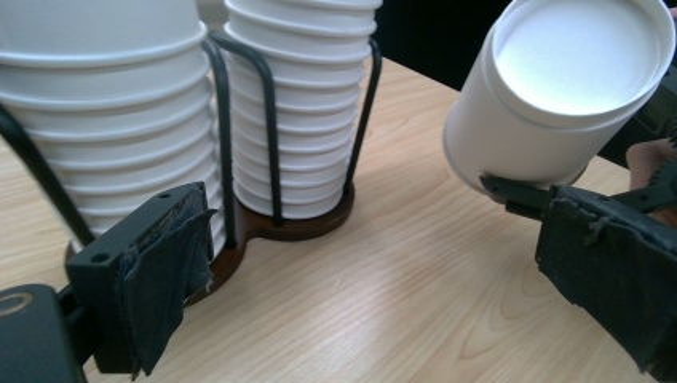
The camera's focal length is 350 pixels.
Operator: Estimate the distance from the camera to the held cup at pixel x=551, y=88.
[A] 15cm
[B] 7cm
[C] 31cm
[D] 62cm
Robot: A
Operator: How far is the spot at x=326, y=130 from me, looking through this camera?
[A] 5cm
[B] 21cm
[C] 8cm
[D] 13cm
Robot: B
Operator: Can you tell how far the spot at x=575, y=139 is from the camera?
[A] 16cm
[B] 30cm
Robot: A
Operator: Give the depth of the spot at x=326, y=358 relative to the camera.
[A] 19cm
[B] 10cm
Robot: A
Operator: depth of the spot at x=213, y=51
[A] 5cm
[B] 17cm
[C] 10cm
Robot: B
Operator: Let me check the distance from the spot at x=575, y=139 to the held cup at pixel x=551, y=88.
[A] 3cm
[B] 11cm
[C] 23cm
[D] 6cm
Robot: A
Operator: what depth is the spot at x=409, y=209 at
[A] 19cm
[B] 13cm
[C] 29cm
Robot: C
